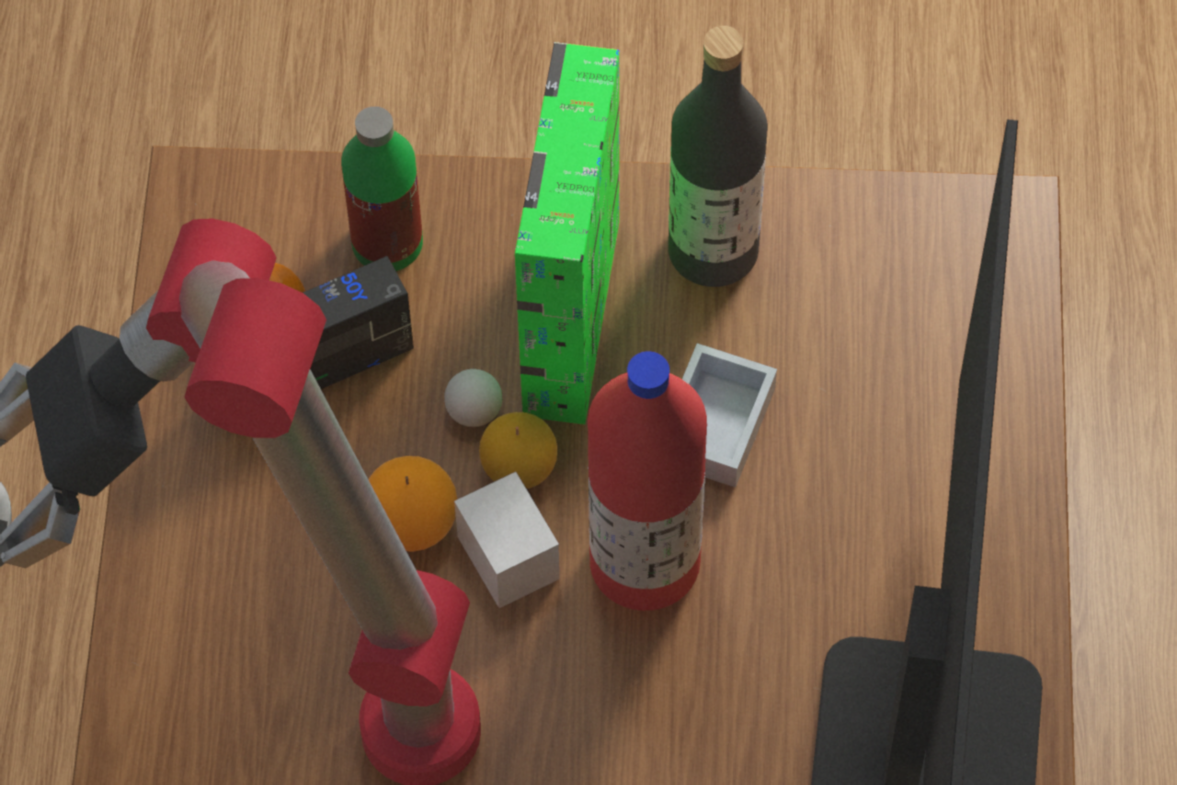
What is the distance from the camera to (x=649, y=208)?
2872 mm

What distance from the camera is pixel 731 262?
2804 mm

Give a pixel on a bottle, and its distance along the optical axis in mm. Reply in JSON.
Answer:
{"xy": [382, 191], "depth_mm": 2733}

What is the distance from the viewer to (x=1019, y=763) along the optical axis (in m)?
2.618

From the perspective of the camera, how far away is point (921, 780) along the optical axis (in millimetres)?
2611

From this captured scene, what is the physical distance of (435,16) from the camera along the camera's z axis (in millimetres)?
3813

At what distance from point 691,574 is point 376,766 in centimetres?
28.8

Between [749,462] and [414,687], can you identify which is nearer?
[414,687]

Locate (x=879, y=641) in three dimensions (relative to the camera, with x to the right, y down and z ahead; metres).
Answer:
(0.227, 0.194, 2.668)

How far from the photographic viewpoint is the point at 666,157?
12.207ft

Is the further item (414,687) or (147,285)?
(147,285)

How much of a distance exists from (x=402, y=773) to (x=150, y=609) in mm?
255

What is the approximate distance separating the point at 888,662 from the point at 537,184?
1.521 feet

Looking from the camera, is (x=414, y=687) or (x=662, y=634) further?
(x=662, y=634)

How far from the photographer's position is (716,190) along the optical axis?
2.703 m

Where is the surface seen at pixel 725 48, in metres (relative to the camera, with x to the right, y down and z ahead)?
(0.104, -0.260, 2.586)

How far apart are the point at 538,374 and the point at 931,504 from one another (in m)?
0.332

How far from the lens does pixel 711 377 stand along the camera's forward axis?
2790mm
